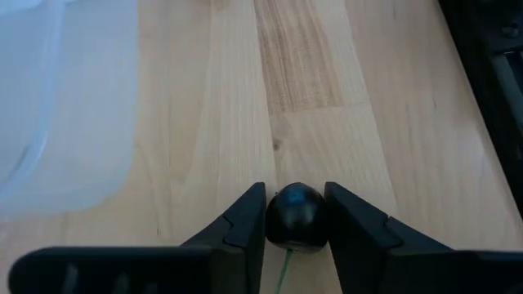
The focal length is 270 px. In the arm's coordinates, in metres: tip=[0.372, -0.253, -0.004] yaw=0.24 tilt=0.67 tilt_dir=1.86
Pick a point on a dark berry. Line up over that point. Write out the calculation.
Dark berry: at (296, 216)
Going straight down, the gripper lands at: (288, 195)
Error right in the image: about 0.002 m
Error up in the image: about -0.010 m
Image right, in the arm's axes = (cos(yaw), sin(yaw)) = (cos(0.24), sin(0.24)) = (0.971, 0.238)
Image up, in the arm's axes = (-sin(yaw), cos(yaw)) = (-0.238, 0.971)
Move = error right * image right + error up * image up = 0.002 * (0.971, 0.238) + (-0.010) * (-0.238, 0.971) = (0.004, -0.009) m
Goal = tip + move = (0.372, -0.253) + (0.004, -0.009) = (0.376, -0.262) m
Distance to move = sqrt(0.004^2 + (-0.009)^2) = 0.010 m
Lined up to begin with (within 0.02 m)? 0.010 < 0.02, so yes
